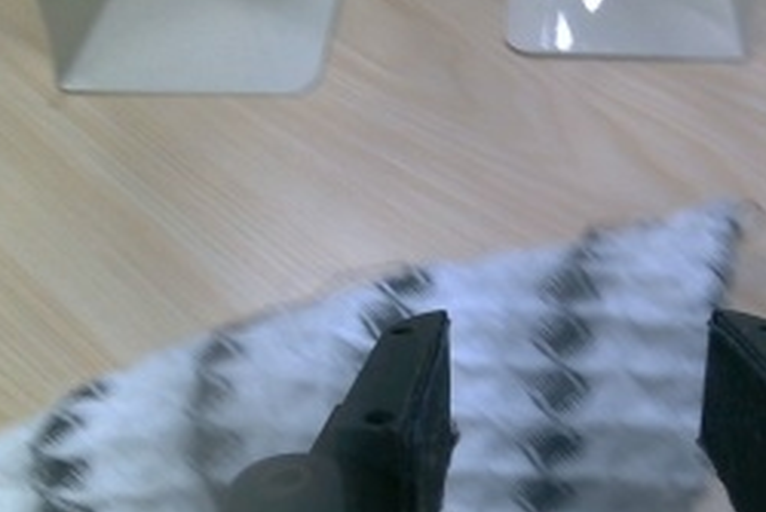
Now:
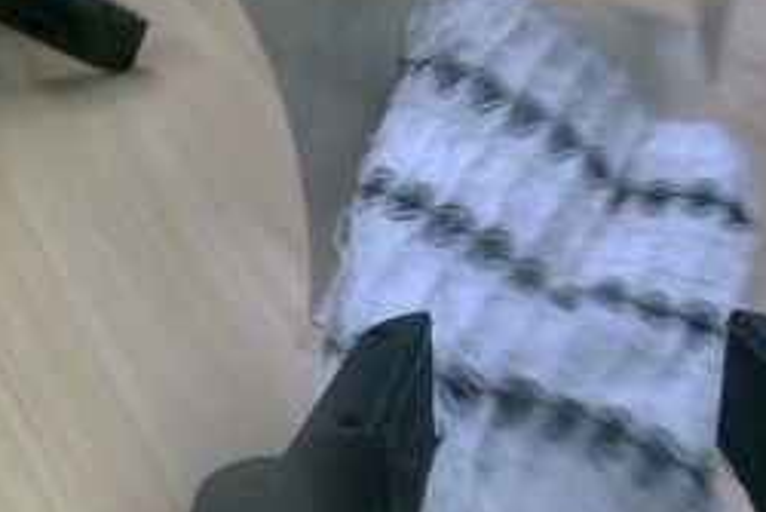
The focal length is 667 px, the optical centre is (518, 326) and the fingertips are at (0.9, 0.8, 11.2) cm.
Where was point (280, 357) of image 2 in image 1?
[37, 114]
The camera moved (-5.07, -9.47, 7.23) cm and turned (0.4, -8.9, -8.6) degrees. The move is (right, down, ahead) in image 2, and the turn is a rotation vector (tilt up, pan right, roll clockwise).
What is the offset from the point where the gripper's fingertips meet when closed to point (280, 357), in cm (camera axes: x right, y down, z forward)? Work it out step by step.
In image 1: (37, 114)
Lens distortion: small
Corrected for the turn = (37, 114) rotated by (-0.4, 8.9, 8.6) degrees = (212, 81)
Shift in y = 81 - 357 = -276 px
Pixels from centre = 81 - 326 = -245 px
Depth = (focal length * move down - pixels from centre * move ahead) / shift = (667 * (-9.47) - (-245) * 7.23) / (-276) = (-6316.49 - (-1771.35)) / (-276) = -4545.14 / (-276) = 16.5 cm
Right of the camera = (x - centre x) * depth / focal length = (280 - 518) * 16.5 / 667 = -5.9 cm
Down from the camera = (y - centre y) * depth / focal length = (357 - 326) * 16.5 / 667 = 0.8 cm
Offset = (right, down, depth) - fingertips = (-5.9, 0.8, 16.5) - (0.9, 0.8, 11.2) = (-6.8, 0.0, 5.3) cm
Between the fingers? no
